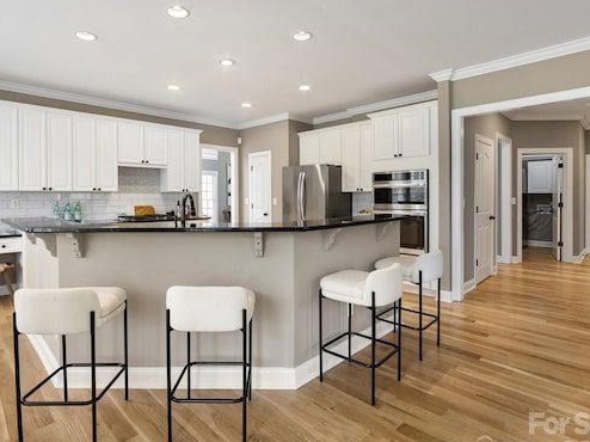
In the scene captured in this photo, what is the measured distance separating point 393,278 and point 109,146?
4442 mm

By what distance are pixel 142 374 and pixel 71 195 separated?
3619 millimetres

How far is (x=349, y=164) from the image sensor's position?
5822mm

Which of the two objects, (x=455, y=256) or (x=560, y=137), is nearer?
(x=455, y=256)

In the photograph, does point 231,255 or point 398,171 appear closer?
point 231,255

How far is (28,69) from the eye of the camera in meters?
3.71

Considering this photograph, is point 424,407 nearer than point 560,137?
Yes

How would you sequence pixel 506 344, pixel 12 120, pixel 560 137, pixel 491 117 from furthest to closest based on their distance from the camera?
pixel 560 137, pixel 491 117, pixel 12 120, pixel 506 344

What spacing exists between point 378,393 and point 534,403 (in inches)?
36.3

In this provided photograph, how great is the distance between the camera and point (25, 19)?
261 cm

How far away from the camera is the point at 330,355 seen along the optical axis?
2823mm

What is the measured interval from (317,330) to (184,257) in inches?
42.5

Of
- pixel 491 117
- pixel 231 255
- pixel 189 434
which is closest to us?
pixel 189 434

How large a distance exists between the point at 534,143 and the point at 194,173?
617cm

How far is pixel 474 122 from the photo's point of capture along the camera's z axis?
5.00 meters

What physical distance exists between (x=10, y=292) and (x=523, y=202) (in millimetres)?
9876

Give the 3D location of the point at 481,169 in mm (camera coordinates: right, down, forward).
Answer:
(2628, -755, 5286)

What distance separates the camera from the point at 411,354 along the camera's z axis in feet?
9.93

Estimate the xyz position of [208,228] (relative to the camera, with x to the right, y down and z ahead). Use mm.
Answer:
(-524, 42, 2146)

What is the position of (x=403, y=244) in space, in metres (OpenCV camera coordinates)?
(1.40, 0.29, 4.90)

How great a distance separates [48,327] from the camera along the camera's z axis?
1.81m

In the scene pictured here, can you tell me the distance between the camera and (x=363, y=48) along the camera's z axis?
3.45 m

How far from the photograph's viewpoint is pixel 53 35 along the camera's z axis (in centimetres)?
290
